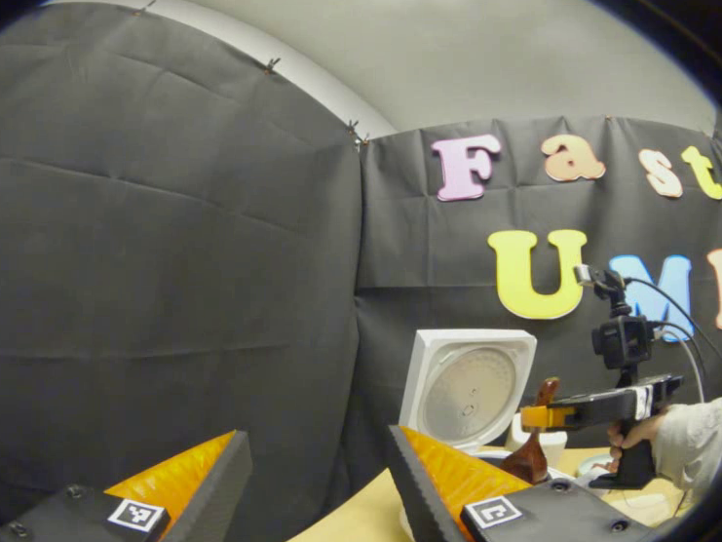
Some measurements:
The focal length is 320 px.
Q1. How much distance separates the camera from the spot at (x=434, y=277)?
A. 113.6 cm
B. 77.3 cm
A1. A

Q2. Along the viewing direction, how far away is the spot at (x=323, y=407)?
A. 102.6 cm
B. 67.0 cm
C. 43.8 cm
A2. A

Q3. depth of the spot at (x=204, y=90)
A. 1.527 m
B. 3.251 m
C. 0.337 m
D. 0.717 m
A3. D

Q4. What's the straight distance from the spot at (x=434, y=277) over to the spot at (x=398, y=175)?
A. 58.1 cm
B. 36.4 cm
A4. A

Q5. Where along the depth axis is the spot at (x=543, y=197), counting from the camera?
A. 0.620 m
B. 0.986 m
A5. B

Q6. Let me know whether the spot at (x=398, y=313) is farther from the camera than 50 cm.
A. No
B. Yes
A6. B

